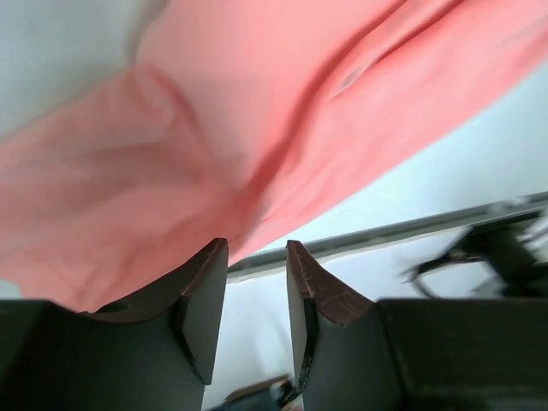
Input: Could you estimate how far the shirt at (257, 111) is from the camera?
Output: approx. 0.171 m
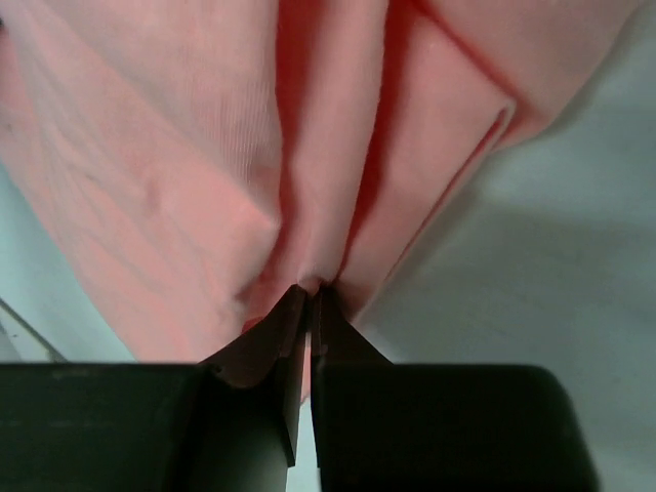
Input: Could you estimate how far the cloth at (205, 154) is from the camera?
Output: approx. 0.150 m
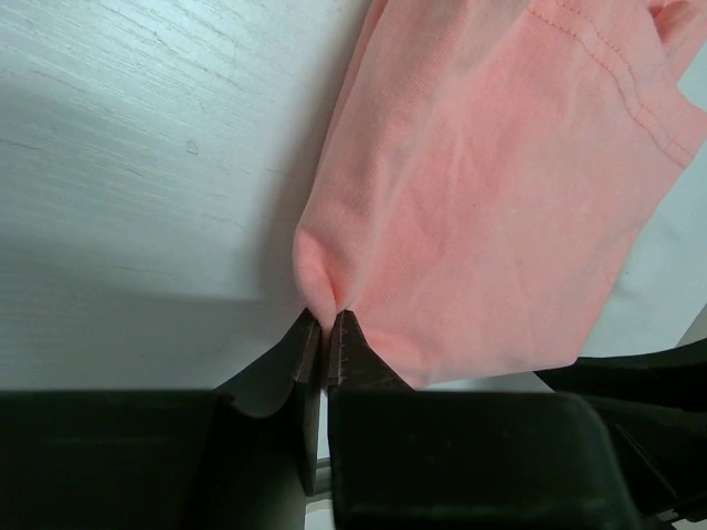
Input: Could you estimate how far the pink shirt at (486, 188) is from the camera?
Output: approx. 0.186 m
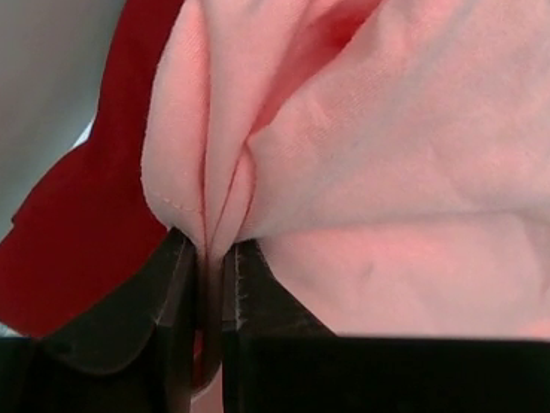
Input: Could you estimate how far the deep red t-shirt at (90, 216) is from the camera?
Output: approx. 0.300 m
